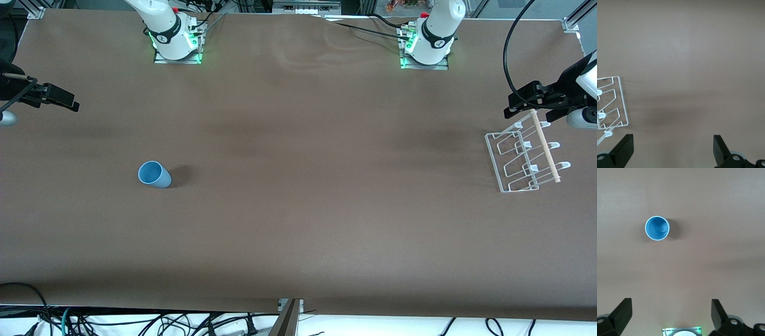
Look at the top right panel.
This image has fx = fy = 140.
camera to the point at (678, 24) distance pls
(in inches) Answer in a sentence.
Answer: In this image, the depth of the point at (678, 24) is roughly 22.7 in.
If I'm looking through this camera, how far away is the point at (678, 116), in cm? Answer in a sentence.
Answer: Measured from the camera, the point at (678, 116) is 63.7 cm away.
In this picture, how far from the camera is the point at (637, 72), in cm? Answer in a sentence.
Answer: The point at (637, 72) is at a depth of 59.8 cm.
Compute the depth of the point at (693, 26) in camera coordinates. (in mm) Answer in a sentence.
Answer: The distance between the lens and the point at (693, 26) is 581 mm.
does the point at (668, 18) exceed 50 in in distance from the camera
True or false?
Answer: False
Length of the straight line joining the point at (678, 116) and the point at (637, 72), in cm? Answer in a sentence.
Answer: The vector from the point at (678, 116) to the point at (637, 72) has a length of 27.4 cm.
